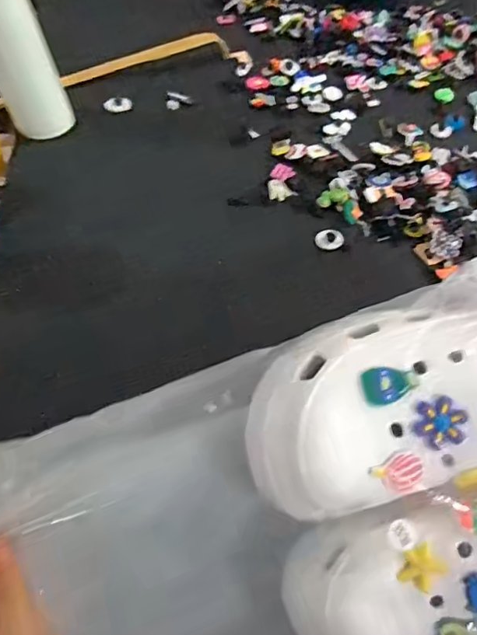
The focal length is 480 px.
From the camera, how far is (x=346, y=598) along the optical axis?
238 mm

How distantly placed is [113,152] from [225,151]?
0.13m

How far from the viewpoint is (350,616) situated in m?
0.24

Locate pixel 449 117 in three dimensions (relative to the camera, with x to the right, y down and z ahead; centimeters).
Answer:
(27.3, -25.4, 61.4)

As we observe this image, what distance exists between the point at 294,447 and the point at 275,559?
4.12 inches

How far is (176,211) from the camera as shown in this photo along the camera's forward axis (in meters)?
0.54

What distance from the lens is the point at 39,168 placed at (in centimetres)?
60.3

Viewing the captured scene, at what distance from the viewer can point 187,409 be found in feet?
1.00

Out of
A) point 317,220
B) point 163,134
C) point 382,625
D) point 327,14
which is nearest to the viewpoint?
point 382,625

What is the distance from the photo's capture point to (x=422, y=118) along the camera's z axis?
61.6cm

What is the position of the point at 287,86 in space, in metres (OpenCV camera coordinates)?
(0.070, -0.299, 0.661)

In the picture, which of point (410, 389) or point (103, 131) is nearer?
point (410, 389)

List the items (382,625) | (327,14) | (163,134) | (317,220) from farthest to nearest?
(327,14), (163,134), (317,220), (382,625)

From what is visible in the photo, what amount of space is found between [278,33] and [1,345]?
1.974 ft

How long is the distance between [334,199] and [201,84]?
0.28 m

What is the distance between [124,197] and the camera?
0.56 metres

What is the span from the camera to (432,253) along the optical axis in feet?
1.53

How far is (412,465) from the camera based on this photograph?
237 mm

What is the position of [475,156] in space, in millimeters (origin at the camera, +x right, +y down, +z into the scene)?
(286, -191, 564)

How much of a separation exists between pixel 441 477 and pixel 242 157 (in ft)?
1.47

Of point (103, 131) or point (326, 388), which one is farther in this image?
point (103, 131)

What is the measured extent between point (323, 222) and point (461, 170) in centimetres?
18.4

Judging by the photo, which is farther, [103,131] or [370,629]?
[103,131]
